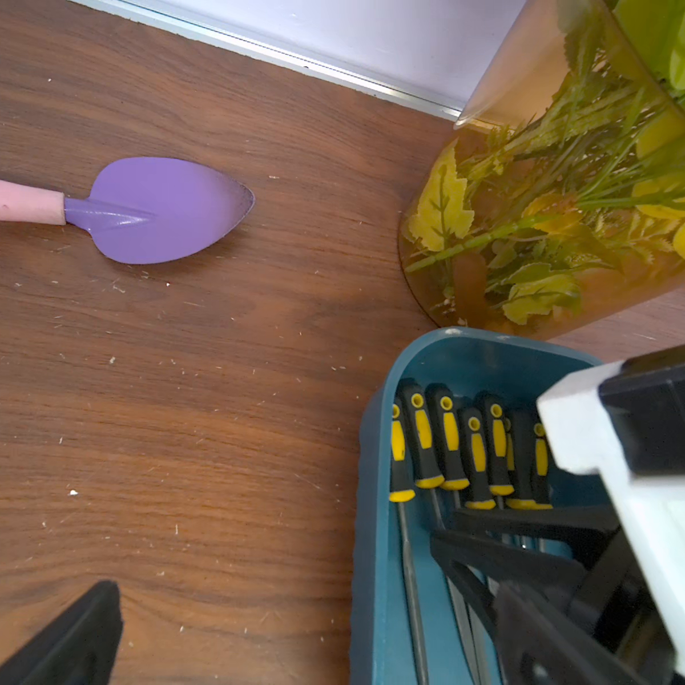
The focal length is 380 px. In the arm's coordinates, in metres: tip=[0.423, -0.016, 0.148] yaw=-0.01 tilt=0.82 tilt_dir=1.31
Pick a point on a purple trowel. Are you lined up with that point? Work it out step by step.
Purple trowel: pixel (160, 208)
Where the gripper would land if lowered straight down: (244, 542)
Offset right in the picture ≈ -0.065 m
Offset up in the picture ≈ 0.193 m
Picture right, in the arm's axes = (cos(yaw), sin(yaw)) = (cos(-0.01), sin(-0.01)) = (1.000, -0.010)
Picture up, in the arm's axes = (-sin(yaw), cos(yaw)) = (0.010, 1.000)
Move = offset right × picture right + offset up × picture up = -0.065 × (1.000, -0.010) + 0.193 × (0.010, 1.000) = (-0.063, 0.194) m
Goal = tip + move = (0.423, -0.016) + (-0.063, 0.194) = (0.360, 0.178) m
Distance to move = √((-0.063)² + 0.194²) = 0.204 m
Lined up (within 0.02 m)? 0.204 ≥ 0.02, so no
